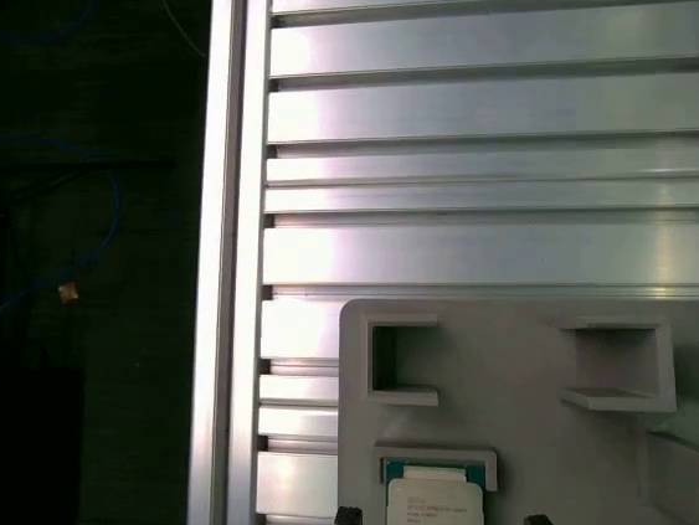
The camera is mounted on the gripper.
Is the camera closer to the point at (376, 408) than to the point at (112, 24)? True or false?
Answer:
True
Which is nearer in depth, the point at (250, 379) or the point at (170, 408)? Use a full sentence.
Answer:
Of the two, the point at (250, 379) and the point at (170, 408), the one nearest the camera is the point at (250, 379).
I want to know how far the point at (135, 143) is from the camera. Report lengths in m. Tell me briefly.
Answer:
The point at (135, 143) sits 1.153 meters from the camera.
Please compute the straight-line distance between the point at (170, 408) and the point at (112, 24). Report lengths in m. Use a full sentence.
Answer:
The actual distance between the point at (170, 408) and the point at (112, 24) is close to 0.925 meters.
